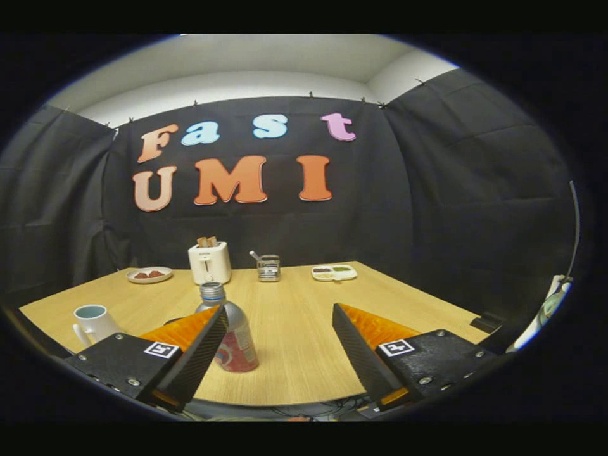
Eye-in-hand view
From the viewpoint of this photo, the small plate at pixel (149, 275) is 69.5 centimeters away.
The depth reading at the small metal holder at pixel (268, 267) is 77.1 centimeters.
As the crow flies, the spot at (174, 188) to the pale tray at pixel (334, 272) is 97.2 centimeters.
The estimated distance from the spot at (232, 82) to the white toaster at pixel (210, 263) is 146.7 centimeters.
